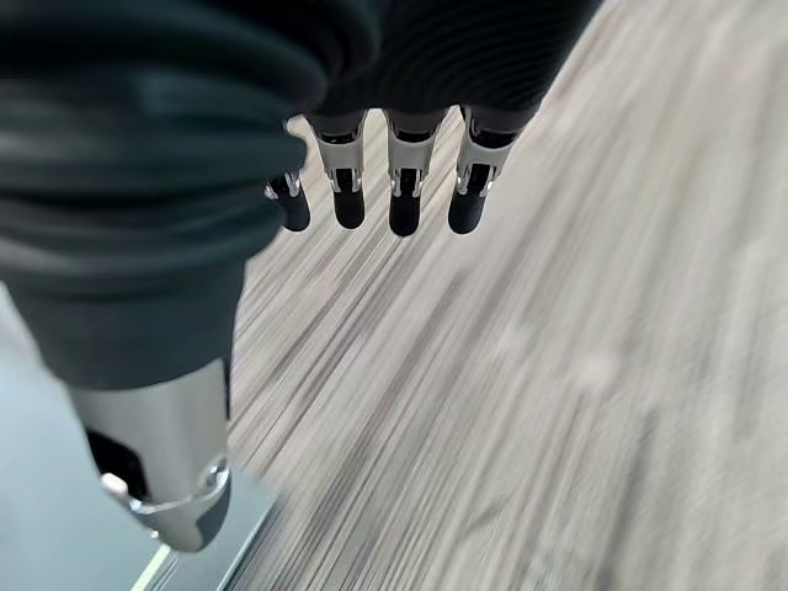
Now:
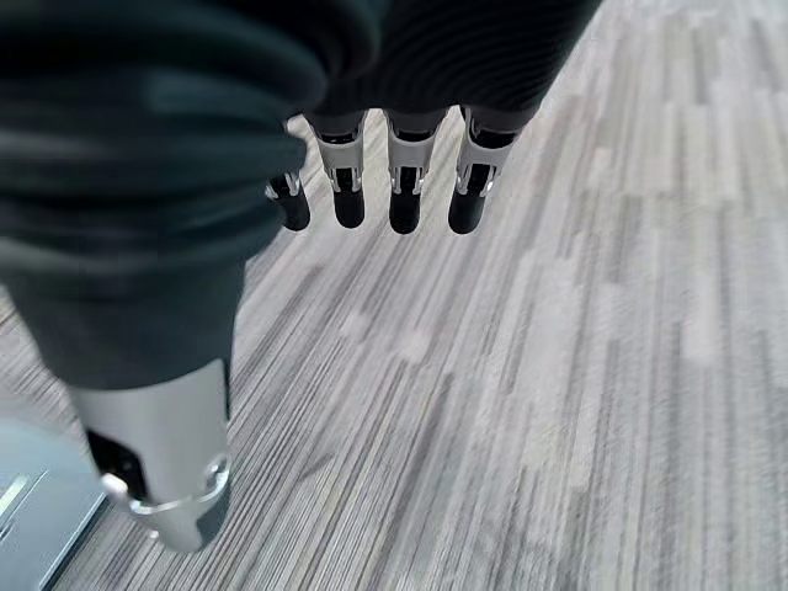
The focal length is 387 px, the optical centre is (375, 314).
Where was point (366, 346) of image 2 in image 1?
[532, 365]
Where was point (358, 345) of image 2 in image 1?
[522, 364]
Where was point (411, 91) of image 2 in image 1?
on the gripper
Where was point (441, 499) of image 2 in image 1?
[659, 576]
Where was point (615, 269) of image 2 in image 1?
out of view
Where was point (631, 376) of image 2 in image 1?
out of view
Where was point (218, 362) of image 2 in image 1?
on the gripper
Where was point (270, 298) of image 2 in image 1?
[410, 310]
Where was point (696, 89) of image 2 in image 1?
out of view
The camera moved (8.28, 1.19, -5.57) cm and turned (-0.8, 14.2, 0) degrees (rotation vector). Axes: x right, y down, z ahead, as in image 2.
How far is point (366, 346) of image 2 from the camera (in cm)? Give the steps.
Same point in image 1: (532, 365)
Lens distortion: small
Corrected for the turn = (532, 365) rotated by (0.8, -14.2, 0) degrees = (428, 356)
Shift in x = 428 - 366 = 62 px
Pixels from centre = 428 - 375 = 53 px
Depth = (focal length × move right - pixels from centre × move ahead) / shift = (387 × 8.28 - 53 × (-5.57)) / 62 = (3204.36 - (-295.21)) / 62 = 3499.57 / 62 = 56.4 cm
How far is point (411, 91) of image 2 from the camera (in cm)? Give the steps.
Same point in image 1: it moves with the camera, so can't triangulate
Depth ≈ 7.0 cm
